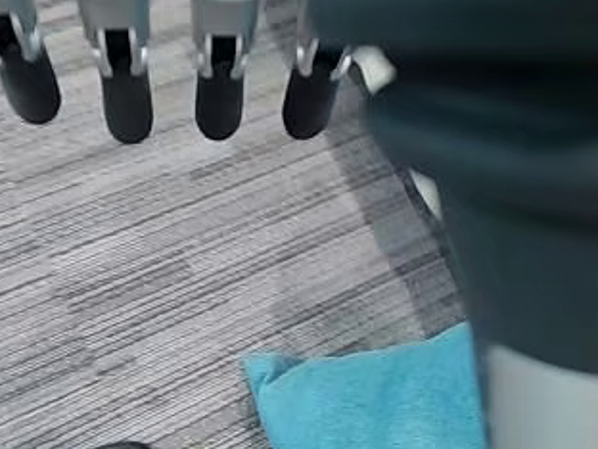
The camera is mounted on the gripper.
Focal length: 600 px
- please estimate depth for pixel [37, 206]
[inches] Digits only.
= 22.5
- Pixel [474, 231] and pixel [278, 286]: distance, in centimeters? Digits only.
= 55.6
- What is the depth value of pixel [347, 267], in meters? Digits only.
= 0.651
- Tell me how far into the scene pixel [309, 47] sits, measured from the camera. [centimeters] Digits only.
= 15.8
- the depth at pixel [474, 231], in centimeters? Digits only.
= 6.8
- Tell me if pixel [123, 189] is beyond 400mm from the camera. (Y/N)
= Y
